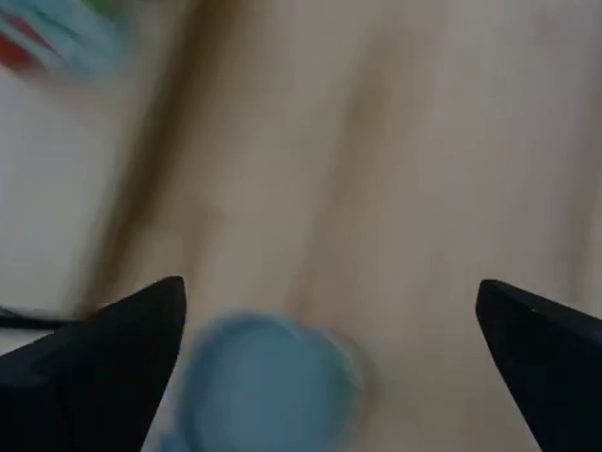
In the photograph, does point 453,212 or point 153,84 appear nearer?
point 453,212

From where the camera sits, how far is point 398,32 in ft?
0.85

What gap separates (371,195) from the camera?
0.775ft

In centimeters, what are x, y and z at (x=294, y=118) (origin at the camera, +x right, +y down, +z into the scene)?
(-0.4, -6.9, 26.8)

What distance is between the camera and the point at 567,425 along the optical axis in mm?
77

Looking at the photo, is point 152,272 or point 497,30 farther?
point 152,272

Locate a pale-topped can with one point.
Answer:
(262, 380)

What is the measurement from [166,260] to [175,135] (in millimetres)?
92

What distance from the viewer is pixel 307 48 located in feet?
0.92

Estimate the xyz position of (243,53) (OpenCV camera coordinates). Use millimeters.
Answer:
(-41, -124, 300)

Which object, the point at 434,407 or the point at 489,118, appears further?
the point at 489,118

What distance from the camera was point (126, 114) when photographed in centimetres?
26.1

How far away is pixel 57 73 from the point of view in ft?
0.96

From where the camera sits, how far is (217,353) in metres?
0.16

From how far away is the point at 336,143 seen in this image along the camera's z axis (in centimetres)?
25.3

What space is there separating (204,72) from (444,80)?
17.1cm

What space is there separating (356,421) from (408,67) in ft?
0.66

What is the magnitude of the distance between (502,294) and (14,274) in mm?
269
